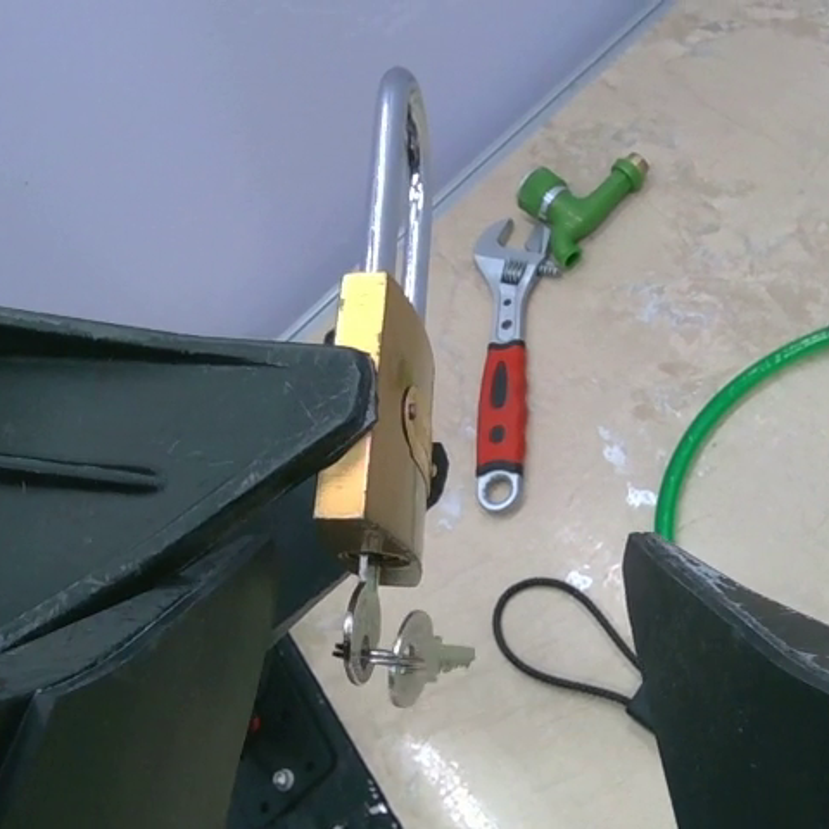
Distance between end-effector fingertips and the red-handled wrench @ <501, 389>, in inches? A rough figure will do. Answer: Distance is 16 inches.
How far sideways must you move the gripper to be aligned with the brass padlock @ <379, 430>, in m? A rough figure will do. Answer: About 0.01 meters to the left, I think.
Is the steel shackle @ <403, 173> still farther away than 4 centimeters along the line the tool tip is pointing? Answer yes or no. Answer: Yes.
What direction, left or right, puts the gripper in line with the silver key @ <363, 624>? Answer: My answer: left.
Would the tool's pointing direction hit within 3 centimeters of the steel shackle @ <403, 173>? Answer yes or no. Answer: No.
